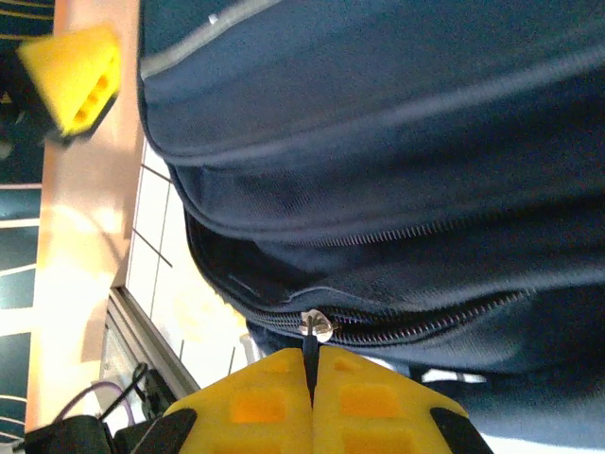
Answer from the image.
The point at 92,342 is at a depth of 26.5 in.
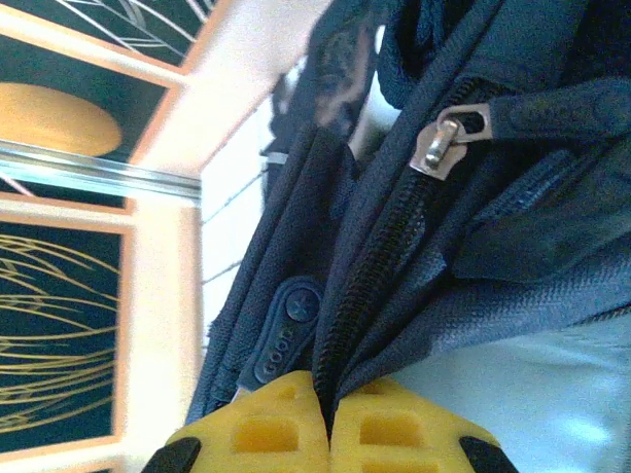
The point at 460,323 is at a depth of 3.0 in.
